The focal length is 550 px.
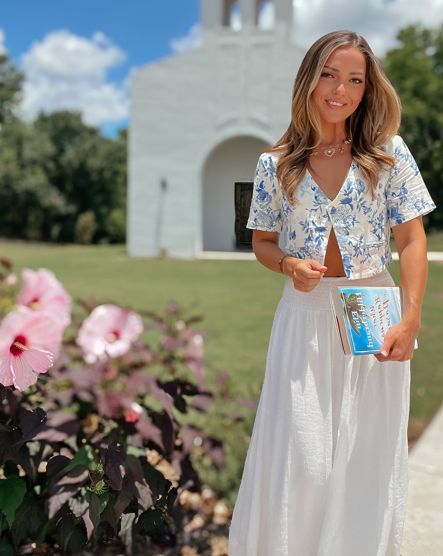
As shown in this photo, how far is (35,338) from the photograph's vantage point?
4.23 feet

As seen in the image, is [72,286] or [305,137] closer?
[305,137]

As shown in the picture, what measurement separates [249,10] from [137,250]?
6000 millimetres

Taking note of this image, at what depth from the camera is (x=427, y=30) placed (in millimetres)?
13793

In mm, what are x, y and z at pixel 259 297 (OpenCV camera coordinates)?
(536, 270, 7673)

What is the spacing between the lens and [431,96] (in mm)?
5440

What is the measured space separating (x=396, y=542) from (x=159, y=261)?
1111 cm

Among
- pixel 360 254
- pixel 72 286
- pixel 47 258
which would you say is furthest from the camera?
pixel 47 258

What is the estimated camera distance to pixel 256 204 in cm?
137

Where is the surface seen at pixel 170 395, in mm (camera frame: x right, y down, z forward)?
(-148, 343, 1620)

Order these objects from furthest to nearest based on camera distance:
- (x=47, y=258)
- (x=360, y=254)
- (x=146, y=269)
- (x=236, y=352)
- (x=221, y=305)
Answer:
(x=47, y=258), (x=146, y=269), (x=221, y=305), (x=236, y=352), (x=360, y=254)

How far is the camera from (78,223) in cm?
2287

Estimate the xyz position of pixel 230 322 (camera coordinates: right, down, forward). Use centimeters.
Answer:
(10, 49, 604)

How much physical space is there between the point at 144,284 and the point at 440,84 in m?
5.19

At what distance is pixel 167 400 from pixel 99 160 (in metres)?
23.2

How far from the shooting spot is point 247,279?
30.5 feet

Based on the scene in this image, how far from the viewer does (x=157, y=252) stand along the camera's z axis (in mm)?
13295

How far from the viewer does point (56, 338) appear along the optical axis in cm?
130

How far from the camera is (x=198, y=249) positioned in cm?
1310

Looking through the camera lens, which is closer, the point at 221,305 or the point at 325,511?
the point at 325,511

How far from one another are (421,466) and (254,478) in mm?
1778

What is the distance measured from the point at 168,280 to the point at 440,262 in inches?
241

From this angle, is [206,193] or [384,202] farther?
[206,193]
